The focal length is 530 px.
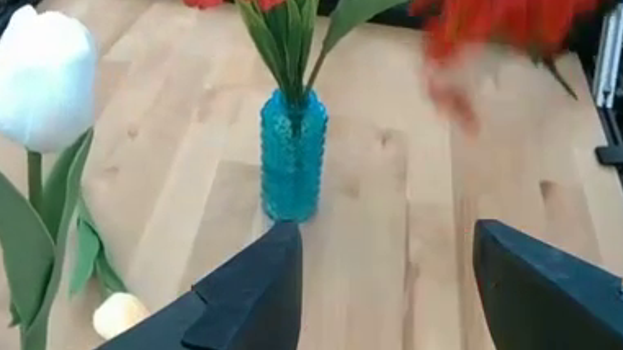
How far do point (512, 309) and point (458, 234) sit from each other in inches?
16.78

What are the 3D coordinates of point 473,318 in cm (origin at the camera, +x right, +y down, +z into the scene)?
(13.7, 12.1, 44.3)

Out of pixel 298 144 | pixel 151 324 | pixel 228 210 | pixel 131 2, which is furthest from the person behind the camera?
pixel 131 2

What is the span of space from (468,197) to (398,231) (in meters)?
0.089

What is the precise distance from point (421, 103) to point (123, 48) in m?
0.367

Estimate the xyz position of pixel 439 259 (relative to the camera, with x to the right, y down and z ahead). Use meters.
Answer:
(0.117, 0.077, 0.481)

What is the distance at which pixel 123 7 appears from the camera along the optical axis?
0.706 metres

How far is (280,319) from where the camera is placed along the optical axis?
0.084 meters

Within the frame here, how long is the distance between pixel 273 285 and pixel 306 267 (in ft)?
1.291

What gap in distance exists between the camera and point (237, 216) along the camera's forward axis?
49.8 cm

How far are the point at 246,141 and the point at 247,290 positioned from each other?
19.36 inches

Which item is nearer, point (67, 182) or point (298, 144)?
point (67, 182)

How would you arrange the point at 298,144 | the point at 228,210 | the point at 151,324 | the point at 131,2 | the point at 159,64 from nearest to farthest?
the point at 151,324
the point at 298,144
the point at 228,210
the point at 159,64
the point at 131,2

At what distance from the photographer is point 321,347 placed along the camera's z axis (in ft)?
1.381

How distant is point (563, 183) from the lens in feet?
1.846

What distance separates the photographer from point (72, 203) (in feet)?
0.705

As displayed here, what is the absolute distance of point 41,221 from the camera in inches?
7.73

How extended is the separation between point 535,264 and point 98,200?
0.479 m

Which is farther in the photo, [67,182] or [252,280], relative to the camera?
[67,182]

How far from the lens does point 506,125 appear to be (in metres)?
0.619

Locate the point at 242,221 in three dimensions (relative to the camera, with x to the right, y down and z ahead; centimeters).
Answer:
(-6.3, 4.3, 49.4)

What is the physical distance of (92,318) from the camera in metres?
0.426

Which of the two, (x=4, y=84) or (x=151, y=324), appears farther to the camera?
(x=4, y=84)
